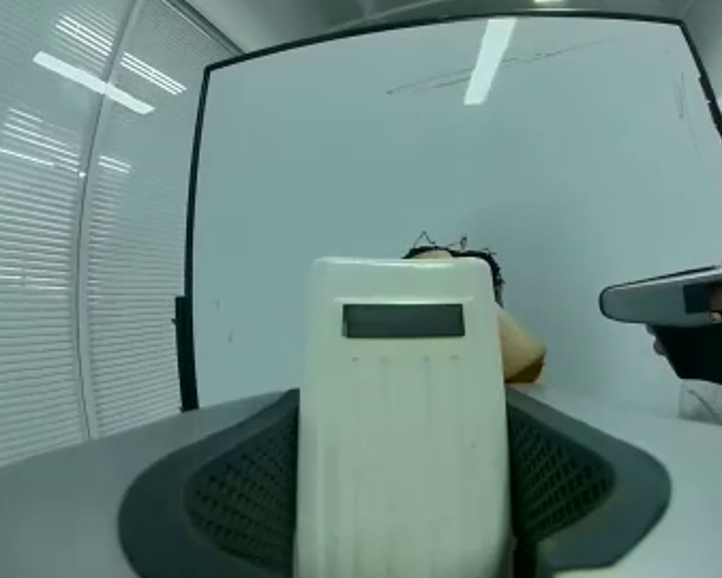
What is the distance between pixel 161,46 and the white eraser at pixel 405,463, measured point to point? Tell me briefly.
About 150.9 centimeters.
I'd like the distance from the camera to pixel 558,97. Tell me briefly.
49.1 centimeters from the camera.
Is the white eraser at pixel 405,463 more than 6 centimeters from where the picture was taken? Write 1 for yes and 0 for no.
1
